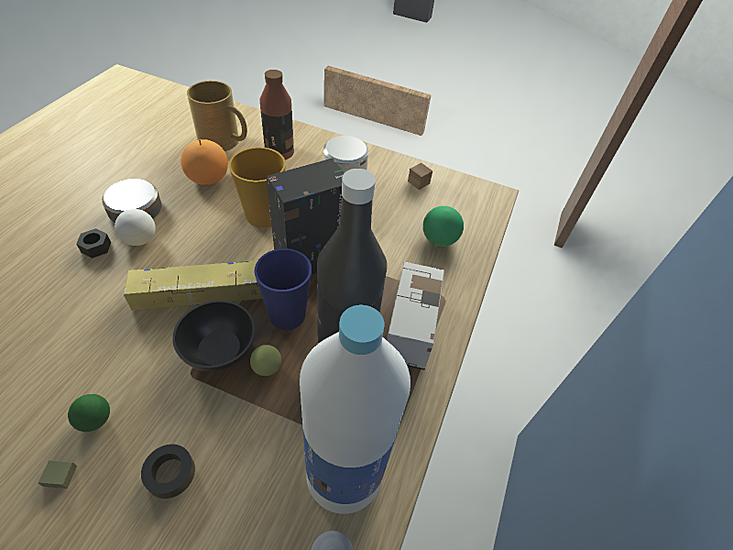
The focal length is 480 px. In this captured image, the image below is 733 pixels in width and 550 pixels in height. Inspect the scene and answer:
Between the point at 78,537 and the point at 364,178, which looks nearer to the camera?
the point at 364,178

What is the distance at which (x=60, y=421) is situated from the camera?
0.573 metres

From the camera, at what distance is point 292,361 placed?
0.646 m

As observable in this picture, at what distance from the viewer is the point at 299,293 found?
0.610 metres

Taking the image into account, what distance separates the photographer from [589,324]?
1.904 meters

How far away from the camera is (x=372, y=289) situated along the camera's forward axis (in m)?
0.505

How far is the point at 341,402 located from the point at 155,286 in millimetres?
427

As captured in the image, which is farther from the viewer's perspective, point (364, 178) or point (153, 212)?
point (153, 212)

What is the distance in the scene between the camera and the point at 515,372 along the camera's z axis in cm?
173.9

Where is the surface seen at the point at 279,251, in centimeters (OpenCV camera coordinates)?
(-11.5, -3.1, 63.6)

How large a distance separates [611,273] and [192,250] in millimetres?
1889

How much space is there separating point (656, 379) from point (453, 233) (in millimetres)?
397

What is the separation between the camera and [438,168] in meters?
0.941

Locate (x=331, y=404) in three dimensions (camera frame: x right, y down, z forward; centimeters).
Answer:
(-2.6, 9.4, 34.7)

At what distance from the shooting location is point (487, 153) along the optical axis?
2.588 m

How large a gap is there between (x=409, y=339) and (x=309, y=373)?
25.9 centimetres

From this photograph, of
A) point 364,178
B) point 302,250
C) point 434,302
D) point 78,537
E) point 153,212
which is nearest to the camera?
point 364,178

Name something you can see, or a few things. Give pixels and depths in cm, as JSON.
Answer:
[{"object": "nut", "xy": [92, 238], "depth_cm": 74.7}, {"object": "cup", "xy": [256, 191], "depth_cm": 72.9}, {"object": "box", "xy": [416, 313], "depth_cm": 62.8}, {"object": "can", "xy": [131, 198], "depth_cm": 77.4}]
